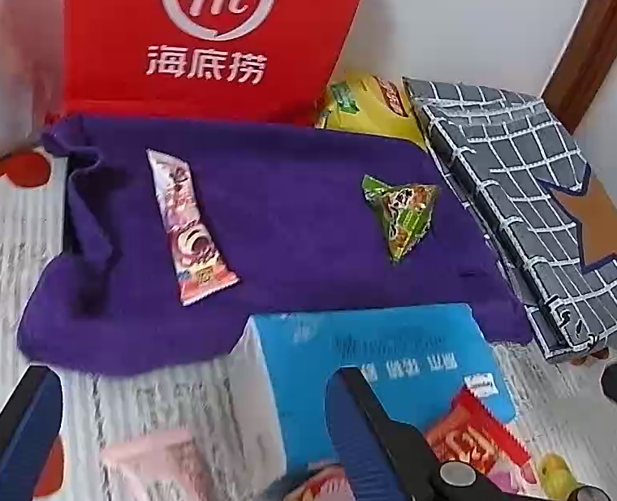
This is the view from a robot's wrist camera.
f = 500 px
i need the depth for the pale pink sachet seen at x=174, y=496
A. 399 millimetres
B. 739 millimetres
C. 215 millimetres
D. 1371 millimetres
C. 215 millimetres
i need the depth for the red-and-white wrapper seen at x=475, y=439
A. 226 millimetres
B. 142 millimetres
A. 226 millimetres
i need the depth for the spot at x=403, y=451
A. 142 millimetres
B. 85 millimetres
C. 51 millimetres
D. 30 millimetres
B. 85 millimetres
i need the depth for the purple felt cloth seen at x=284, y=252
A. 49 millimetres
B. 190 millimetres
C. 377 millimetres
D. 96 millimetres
C. 377 millimetres
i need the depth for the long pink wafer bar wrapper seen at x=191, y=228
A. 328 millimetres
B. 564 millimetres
A. 328 millimetres
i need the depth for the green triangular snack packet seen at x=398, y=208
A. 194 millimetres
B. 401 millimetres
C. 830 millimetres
B. 401 millimetres
